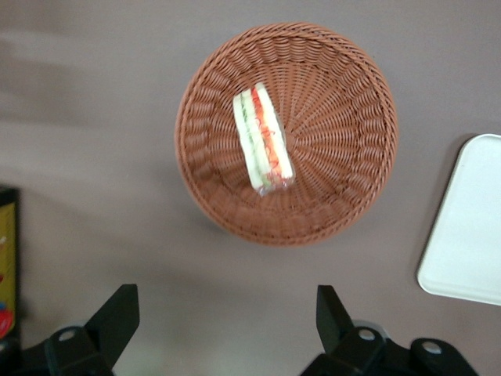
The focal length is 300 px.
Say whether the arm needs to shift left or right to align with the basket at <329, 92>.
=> Right
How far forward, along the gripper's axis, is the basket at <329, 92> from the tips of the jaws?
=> About 0.285 m
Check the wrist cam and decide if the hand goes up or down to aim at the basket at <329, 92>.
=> Up
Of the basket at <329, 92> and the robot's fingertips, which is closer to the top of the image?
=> The basket at <329, 92>
